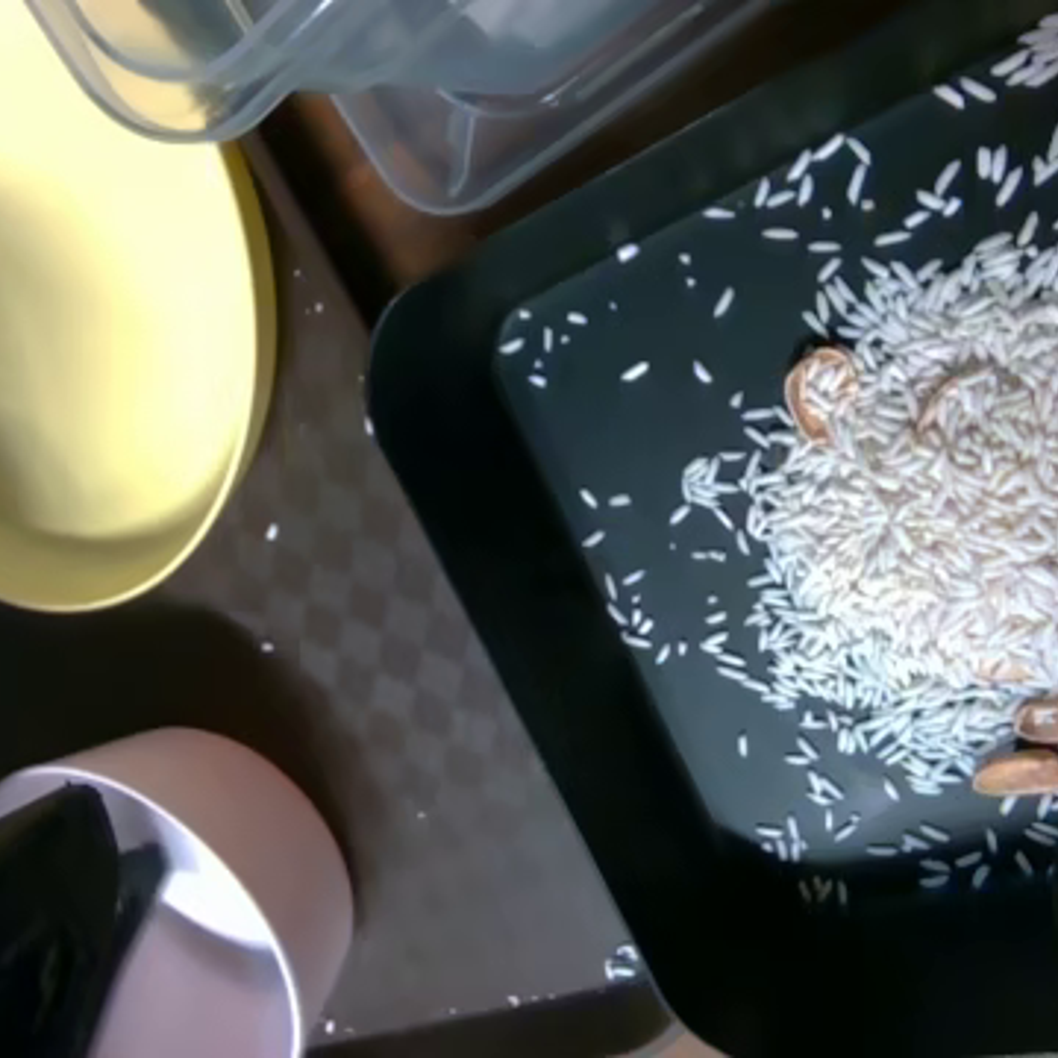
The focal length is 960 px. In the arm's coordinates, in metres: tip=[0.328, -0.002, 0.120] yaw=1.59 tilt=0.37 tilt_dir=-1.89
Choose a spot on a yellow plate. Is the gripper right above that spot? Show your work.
Yellow plate: pixel (4, 260)
Where the gripper would land: (775, 519)
Offset right in the image ≈ -0.219 m
Offset up in the image ≈ 0.052 m
Image right, in the arm's axes = (cos(yaw), sin(yaw)) = (cos(1.59), sin(1.59)) = (-0.019, 1.000)
Image up, in the arm's axes = (-sin(yaw), cos(yaw)) = (-1.000, -0.019)
Move = offset right · image right + offset up · image up = -0.219 · (-0.019, 1.000) + 0.052 · (-1.000, -0.019) = (-0.048, -0.220) m
Goal = tip + move = (0.328, -0.002) + (-0.048, -0.220) = (0.280, -0.222) m
Distance to move = √((-0.048)² + (-0.220)²) = 0.225 m
Lined up (within 0.02 m)? 0.225 ≥ 0.02, so no
